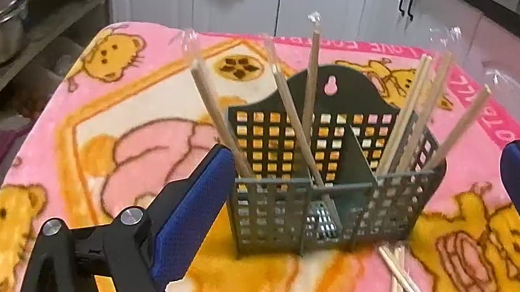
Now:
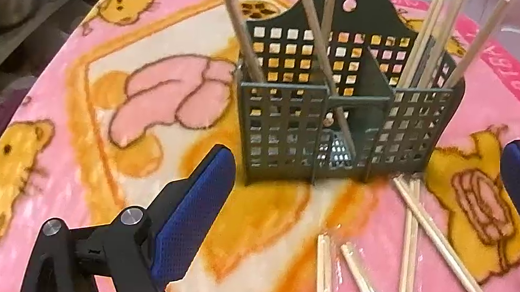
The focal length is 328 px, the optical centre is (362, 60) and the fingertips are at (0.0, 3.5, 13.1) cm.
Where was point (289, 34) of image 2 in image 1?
[272, 117]
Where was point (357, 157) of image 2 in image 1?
[342, 230]
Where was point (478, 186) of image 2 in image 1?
[462, 248]
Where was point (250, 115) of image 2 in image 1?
[237, 192]
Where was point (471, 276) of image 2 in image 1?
out of view
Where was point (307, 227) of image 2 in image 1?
out of view
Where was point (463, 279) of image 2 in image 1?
out of view
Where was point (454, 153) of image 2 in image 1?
[438, 217]
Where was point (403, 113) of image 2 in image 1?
[386, 193]
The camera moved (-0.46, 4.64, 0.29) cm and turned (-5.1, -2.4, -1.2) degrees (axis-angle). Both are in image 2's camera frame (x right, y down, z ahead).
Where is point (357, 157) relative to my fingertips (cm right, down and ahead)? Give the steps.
Same point in image 1: (342, 230)
Lens distortion: too large to triangulate
Depth ≈ 27.9 cm
Right of the camera ≈ -0.5 cm
Down from the camera ≈ 8.5 cm
From the fingertips = (right, down, depth) − fingertips = (-0.5, 8.5, 27.9) − (0.0, 3.5, 13.1) = (-0.5, 5.0, 14.8) cm
Between the fingers? no
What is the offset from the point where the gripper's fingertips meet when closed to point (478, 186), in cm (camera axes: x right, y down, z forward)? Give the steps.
Same point in image 1: (462, 248)
Lens distortion: too large to triangulate
Depth ≈ 31.1 cm
Right of the camera ≈ 12.1 cm
Down from the camera ≈ 13.2 cm
From the fingertips = (right, down, depth) − fingertips = (12.1, 13.2, 31.1) − (0.0, 3.5, 13.1) = (12.1, 9.7, 18.0) cm
Between the fingers? no
